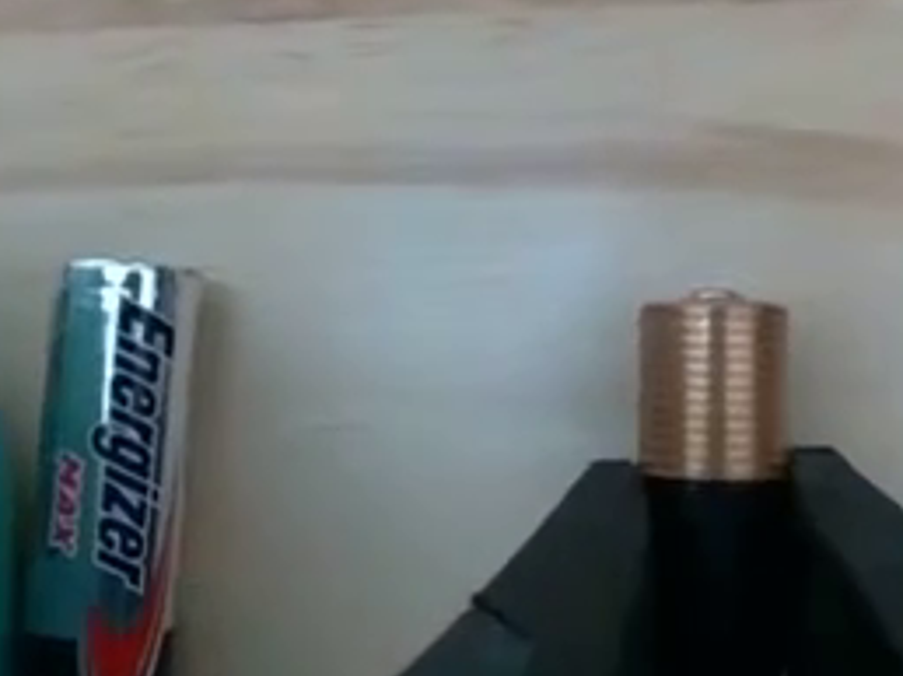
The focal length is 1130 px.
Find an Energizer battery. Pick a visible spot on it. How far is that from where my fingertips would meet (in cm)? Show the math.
Where the fingertips would meet: at (691, 511), depth ≈ 10.9 cm
Energizer battery: at (117, 495), depth ≈ 10.5 cm
Forward = object depth − fingertip depth = 10.5 − 10.9 = -0.4 cm
Right of the fingertips ≈ -5.4 cm
Down from the fingertips ≈ -0.2 cm
Distance = √(forward² + right² + down²) = √((-0.4)² + (-5.4)² + (-0.2)²) = 5.4 cm
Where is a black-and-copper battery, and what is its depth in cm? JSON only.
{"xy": [712, 488], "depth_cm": 9.3}
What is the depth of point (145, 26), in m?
0.12
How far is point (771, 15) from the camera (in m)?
0.11
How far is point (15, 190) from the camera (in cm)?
12.2
